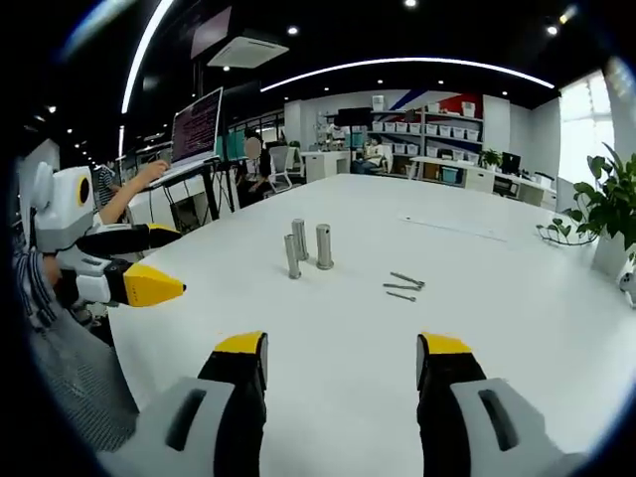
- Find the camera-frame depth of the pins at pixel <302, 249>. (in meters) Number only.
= 0.334
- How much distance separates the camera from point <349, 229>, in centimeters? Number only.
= 44.6
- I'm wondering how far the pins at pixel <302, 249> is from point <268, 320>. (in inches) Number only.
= 5.5
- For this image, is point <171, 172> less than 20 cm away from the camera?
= nope
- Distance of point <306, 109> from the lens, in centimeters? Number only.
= 551.4
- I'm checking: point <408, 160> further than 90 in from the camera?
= yep
